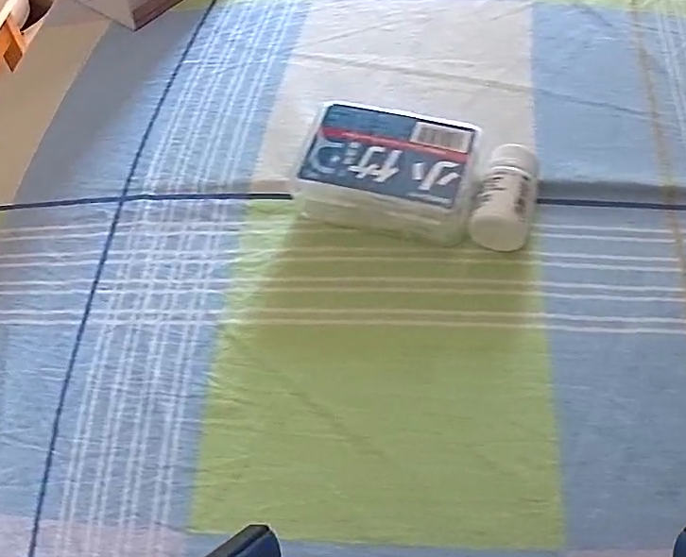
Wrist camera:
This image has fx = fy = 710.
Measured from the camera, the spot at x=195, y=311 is 32.1 centimeters away.
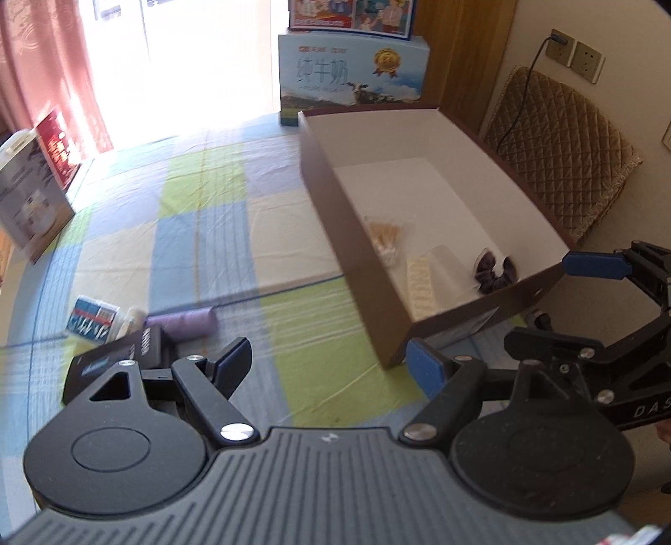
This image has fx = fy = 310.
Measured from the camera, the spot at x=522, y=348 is 13.4 centimeters away.
